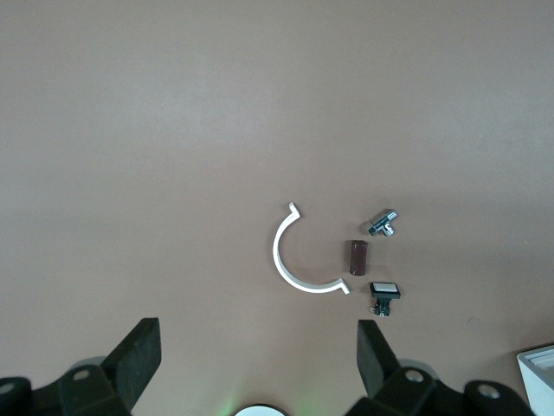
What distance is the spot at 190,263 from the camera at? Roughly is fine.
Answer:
67 centimetres.
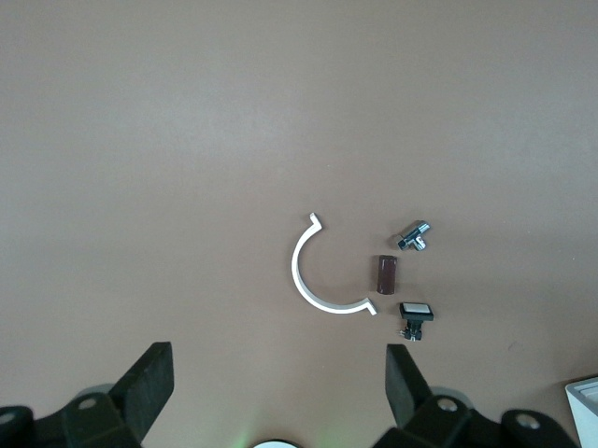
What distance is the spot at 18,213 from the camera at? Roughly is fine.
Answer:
66 centimetres.
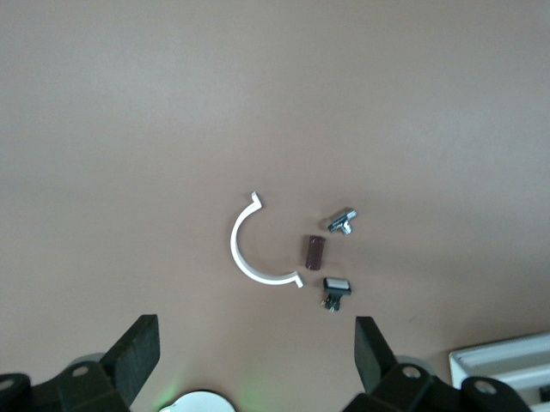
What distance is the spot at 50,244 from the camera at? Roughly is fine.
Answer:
63 centimetres.
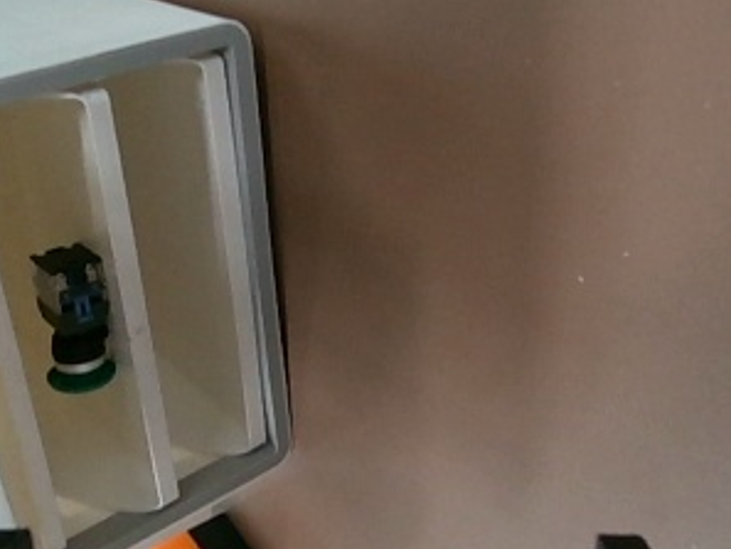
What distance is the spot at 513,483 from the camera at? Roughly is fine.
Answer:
44 centimetres.
